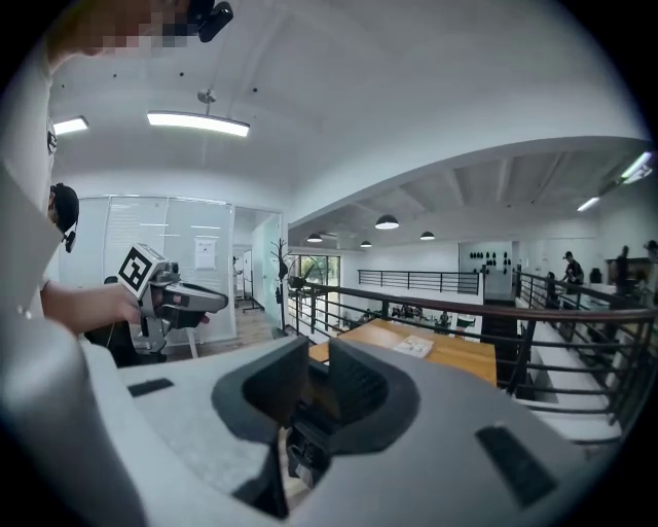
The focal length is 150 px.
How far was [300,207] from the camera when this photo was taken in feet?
9.122

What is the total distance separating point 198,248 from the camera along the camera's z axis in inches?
83.35

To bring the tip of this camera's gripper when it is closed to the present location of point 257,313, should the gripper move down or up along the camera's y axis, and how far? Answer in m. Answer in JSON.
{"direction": "down", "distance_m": 1.336}

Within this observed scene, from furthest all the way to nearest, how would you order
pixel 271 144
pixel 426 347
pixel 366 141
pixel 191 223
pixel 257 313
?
pixel 257 313 → pixel 271 144 → pixel 191 223 → pixel 366 141 → pixel 426 347

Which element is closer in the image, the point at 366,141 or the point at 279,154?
the point at 366,141

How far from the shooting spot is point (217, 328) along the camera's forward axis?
227.6cm

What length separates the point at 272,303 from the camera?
337.3 cm

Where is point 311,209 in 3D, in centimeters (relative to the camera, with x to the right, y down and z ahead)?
(-18.3, -88.1, 250.6)

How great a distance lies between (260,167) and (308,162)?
97.7 centimetres

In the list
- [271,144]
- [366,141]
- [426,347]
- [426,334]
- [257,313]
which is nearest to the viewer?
[426,347]

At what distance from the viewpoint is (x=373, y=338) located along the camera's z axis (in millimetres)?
1043

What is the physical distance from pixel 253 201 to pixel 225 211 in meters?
0.547

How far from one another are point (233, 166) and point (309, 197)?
62.32 inches

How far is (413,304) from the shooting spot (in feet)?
4.137

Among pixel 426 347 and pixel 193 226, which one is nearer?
pixel 426 347

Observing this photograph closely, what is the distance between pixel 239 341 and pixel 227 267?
1.314 meters

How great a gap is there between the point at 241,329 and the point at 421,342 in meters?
3.148

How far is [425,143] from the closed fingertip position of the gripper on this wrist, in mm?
1745

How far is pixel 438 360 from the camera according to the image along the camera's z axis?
0.667 m

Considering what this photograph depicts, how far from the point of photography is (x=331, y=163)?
208.5cm

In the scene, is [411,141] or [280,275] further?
[280,275]

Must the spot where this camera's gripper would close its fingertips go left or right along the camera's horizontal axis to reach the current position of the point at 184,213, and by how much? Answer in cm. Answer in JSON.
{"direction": "left", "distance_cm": 220.4}

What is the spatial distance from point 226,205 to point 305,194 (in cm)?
142.2

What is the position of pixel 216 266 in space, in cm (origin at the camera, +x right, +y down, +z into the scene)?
(-177.0, 7.0, 229.9)

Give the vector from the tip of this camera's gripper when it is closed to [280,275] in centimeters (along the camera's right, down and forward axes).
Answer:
(-72.0, 18.1, 252.1)

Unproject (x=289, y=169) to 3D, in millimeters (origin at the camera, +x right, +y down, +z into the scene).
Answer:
(-708, -2023, 3038)

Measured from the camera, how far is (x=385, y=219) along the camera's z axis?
3.156 m
